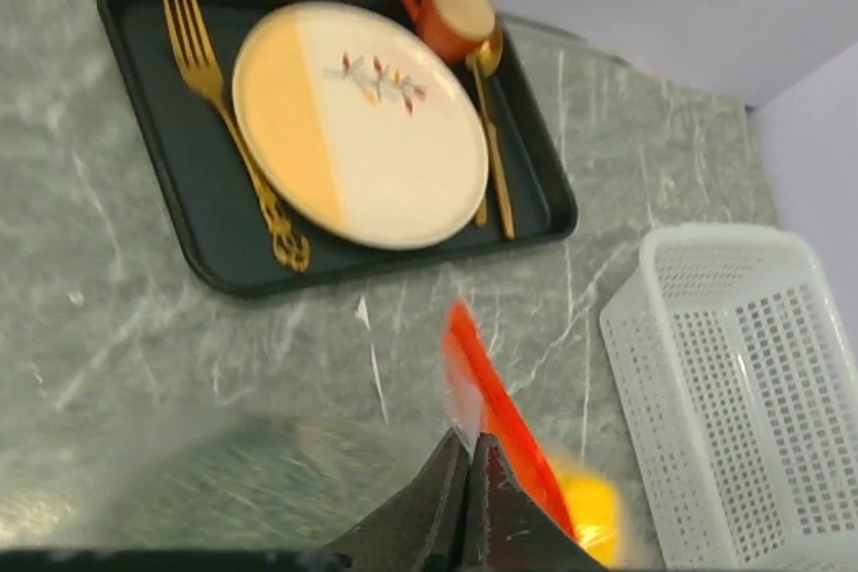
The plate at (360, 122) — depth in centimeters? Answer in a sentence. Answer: The plate at (360, 122) is at a depth of 50.5 centimeters.
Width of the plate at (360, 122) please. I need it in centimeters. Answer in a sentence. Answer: The plate at (360, 122) measures 21.2 centimeters across.
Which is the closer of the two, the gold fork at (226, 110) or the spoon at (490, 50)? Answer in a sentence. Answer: The gold fork at (226, 110) and the spoon at (490, 50) differ in depth, and the closer of them is the gold fork.
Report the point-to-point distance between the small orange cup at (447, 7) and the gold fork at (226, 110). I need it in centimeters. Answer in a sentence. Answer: The straight-line distance between the small orange cup at (447, 7) and the gold fork at (226, 110) is 20.7 centimeters.
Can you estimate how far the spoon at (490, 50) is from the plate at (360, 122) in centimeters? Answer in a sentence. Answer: A string stretched from the plate at (360, 122) to the spoon at (490, 50) would measure 16.3 centimeters.
